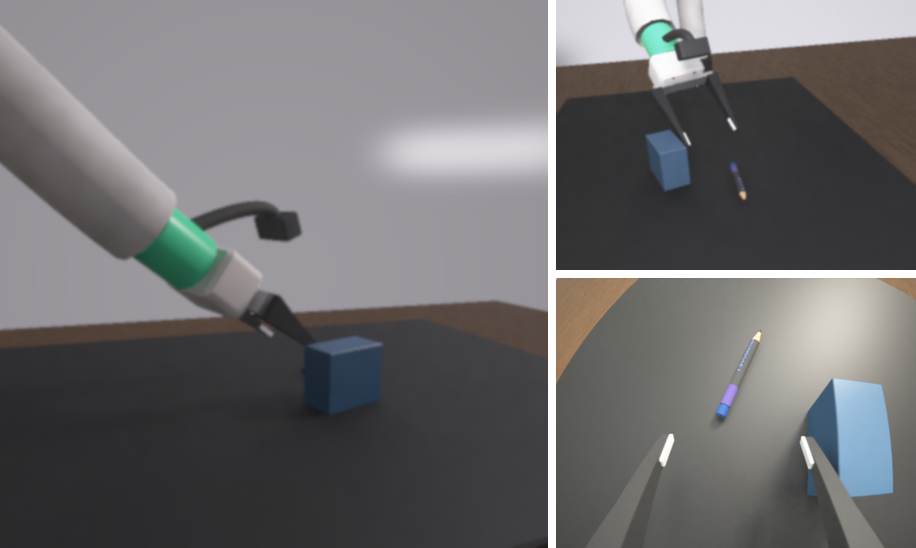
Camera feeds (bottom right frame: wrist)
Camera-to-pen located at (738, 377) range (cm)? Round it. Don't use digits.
Sixteen centimetres
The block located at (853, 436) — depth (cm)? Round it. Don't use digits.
Nine centimetres
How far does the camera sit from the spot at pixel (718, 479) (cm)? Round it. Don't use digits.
Fourteen centimetres
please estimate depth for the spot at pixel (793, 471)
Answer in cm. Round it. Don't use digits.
Fourteen centimetres
